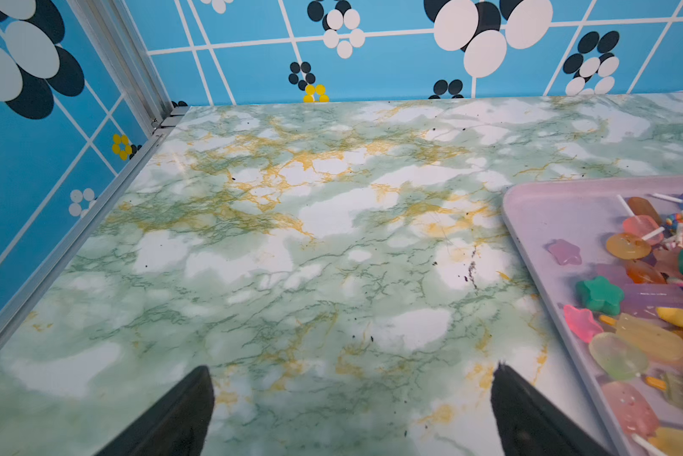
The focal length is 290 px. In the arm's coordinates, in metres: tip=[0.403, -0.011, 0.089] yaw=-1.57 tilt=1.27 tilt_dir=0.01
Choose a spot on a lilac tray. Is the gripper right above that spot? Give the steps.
Lilac tray: at (543, 208)
Going straight down, the gripper lands at: (350, 435)
Error right in the picture ≈ 0.169 m
Error up in the picture ≈ 0.150 m
Picture right, in the arm's axes = (cos(yaw), sin(yaw)) = (cos(-1.57), sin(-1.57)) = (0.001, -1.000)
Picture up, in the arm's axes = (-sin(yaw), cos(yaw)) = (1.000, 0.001)
Move = error right · picture right + error up · picture up = 0.169 · (0.001, -1.000) + 0.150 · (1.000, 0.001) = (0.150, -0.169) m
New position = tip + move = (0.403, -0.011) + (0.150, -0.169) = (0.553, -0.180) m
Length of the move = √(0.150² + (-0.169)²) = 0.226 m
Lined up (within 0.02 m)? 0.226 ≥ 0.02, so no
